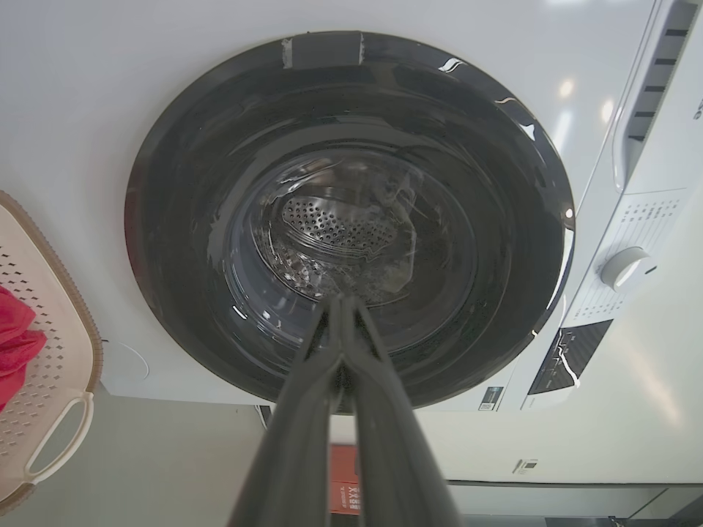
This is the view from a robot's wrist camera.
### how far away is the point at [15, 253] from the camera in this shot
Maybe 38.9 cm.

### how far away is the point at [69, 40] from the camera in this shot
Maybe 32.3 cm.

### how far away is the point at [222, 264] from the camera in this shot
Maybe 44.1 cm.

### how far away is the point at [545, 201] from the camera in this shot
Maybe 36.6 cm.

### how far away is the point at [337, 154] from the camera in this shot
Maybe 37.8 cm.

